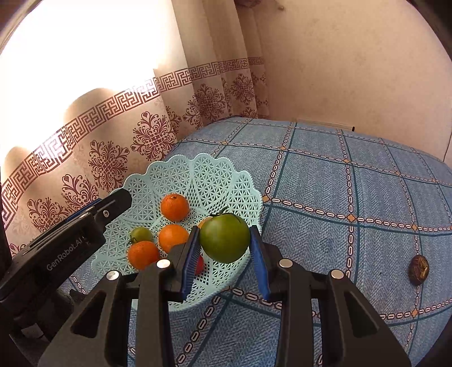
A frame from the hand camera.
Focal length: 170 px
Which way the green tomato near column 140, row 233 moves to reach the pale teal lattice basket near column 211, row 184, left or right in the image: right.
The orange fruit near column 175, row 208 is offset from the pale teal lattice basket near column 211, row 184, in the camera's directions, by 5 cm to the left, 3 cm down and 3 cm back.
